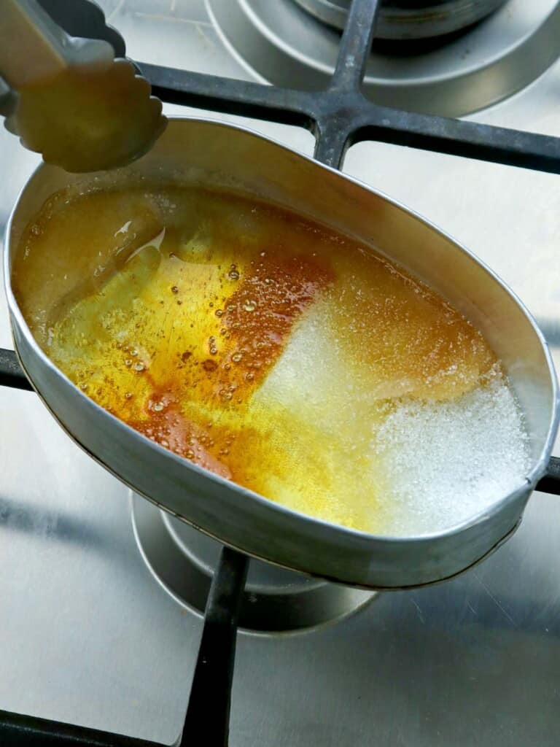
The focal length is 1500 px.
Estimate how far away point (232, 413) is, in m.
0.467
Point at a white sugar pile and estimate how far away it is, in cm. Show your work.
Location: (450, 459)
Endpoints: (384, 506), (518, 408)
Size in pixels = √((518 − 384)² + (506 − 408)²) = 166 px
Actual size ≈ 5.1 cm
Depth = focal length × actual size / size in pixels = 1500 × 5.1 / 166 = 46.1 cm
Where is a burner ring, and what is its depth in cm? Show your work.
Location: (262, 583)
Endpoints: (135, 536), (343, 617)
Size in pixels = √((343 − 135)² + (617 − 536)²) = 223 px
Actual size ≈ 7.2 cm
Depth = focal length × actual size / size in pixels = 1500 × 7.2 / 223 = 48.4 cm
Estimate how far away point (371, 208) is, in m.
0.482
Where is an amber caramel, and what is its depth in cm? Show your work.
Location: (241, 338)
Endpoints: (21, 248), (458, 397)
Size in pixels = √((458 − 21)² + (397 − 248)²) = 462 px
Actual size ≈ 14.8 cm
Depth = focal length × actual size / size in pixels = 1500 × 14.8 / 462 = 48.1 cm
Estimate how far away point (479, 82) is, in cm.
57.7
